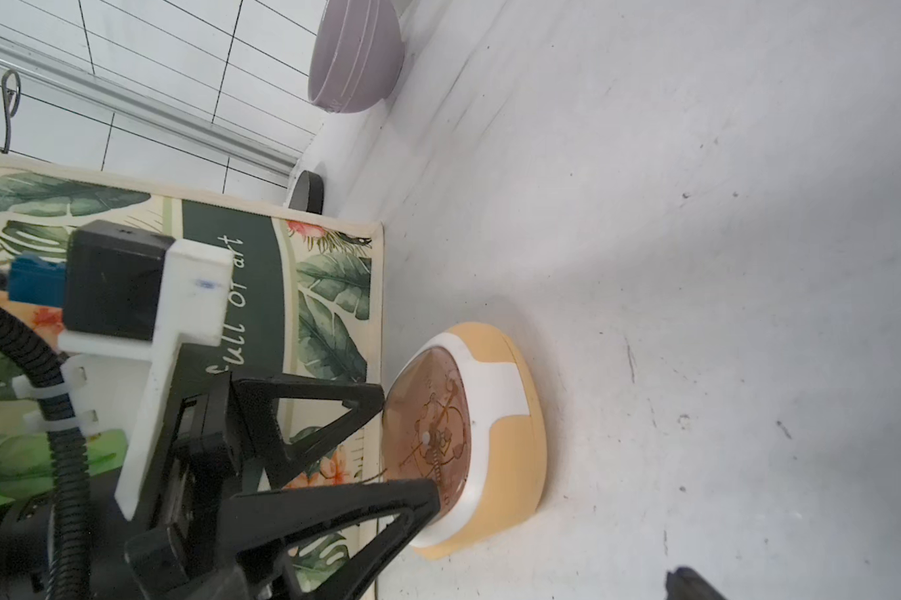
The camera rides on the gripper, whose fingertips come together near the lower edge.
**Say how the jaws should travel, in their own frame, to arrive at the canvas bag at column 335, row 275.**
left: 10.1 centimeters, down: 2.6 centimeters and forward: 27.2 centimeters

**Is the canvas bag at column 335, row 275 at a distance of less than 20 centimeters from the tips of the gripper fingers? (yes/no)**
no

